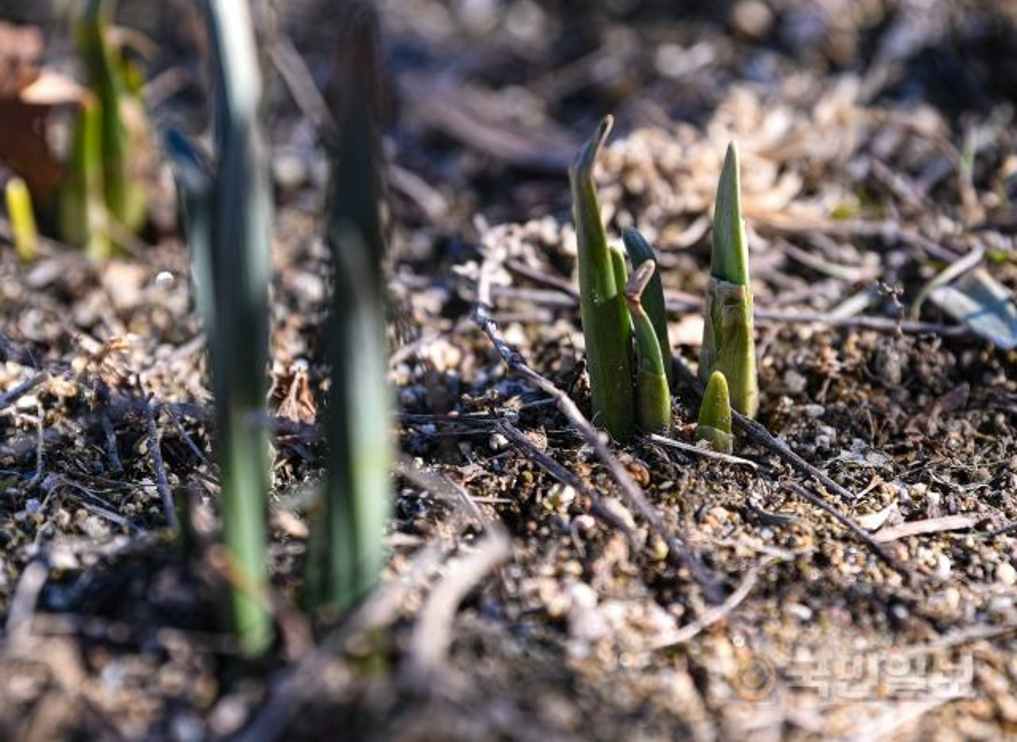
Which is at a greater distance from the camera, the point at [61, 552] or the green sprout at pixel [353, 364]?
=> Looks like the point at [61, 552].
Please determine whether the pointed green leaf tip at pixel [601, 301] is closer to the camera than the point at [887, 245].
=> Yep
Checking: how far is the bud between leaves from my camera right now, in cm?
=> It's 28.1 cm away.
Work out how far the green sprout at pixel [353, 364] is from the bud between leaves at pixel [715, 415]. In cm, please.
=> About 7.9 cm.
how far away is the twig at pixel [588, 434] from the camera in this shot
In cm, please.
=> The depth is 26.9 cm.
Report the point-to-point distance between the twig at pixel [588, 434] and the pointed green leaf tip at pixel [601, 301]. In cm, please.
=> Around 2.1 cm.
